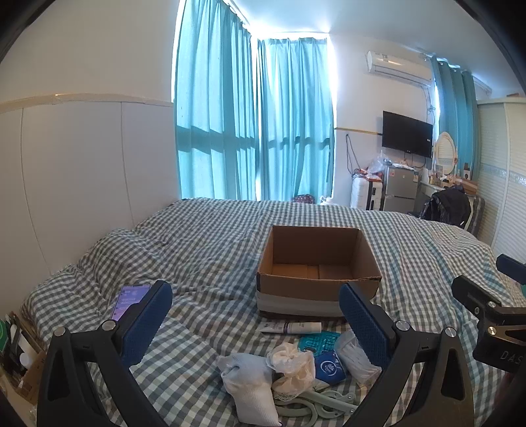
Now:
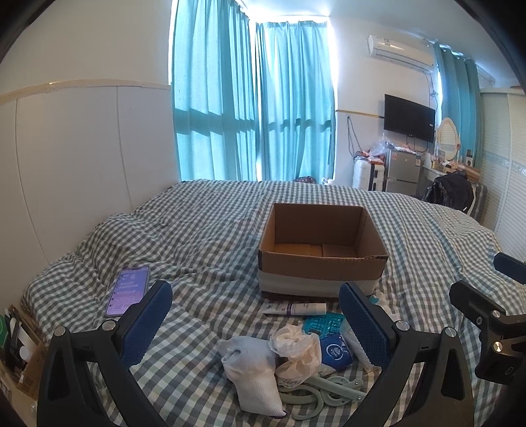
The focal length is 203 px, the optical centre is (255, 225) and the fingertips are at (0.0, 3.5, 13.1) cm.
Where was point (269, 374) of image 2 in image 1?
[265, 388]
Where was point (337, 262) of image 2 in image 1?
[332, 284]
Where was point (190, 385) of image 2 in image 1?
[191, 398]
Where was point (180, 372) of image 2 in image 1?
[182, 385]
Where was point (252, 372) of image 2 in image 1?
[250, 386]
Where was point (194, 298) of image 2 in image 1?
[194, 316]
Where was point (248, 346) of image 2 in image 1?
[246, 362]
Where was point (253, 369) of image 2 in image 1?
[250, 383]
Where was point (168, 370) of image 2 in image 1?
[170, 383]
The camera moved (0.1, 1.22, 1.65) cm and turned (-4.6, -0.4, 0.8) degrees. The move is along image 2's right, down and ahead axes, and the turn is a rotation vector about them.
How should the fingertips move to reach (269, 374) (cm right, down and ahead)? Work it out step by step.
In image 1: (265, 388)
Lens distortion: too large to triangulate
Estimated depth ≈ 18.5 cm
Right of the camera ≈ 1.6 cm
Down from the camera ≈ 17.1 cm
Offset = (right, down, depth) - fingertips = (1.6, 17.1, 18.5) - (0.0, 3.5, 13.1) = (1.6, 13.6, 5.4) cm
Between the fingers? no
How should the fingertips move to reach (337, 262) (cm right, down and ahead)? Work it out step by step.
In image 1: (332, 284)
Lens distortion: small
Corrected for the turn = (332, 284) rotated by (4.6, 0.4, -0.8) degrees = (333, 266)
Disparity in x = 333 - 337 = -4 px, too small to triangulate
Estimated depth ≈ 28.5 cm
Right of the camera ≈ 12.4 cm
Down from the camera ≈ 5.7 cm
Offset = (right, down, depth) - fingertips = (12.4, 5.7, 28.5) - (0.0, 3.5, 13.1) = (12.4, 2.2, 15.4) cm
Between the fingers? no
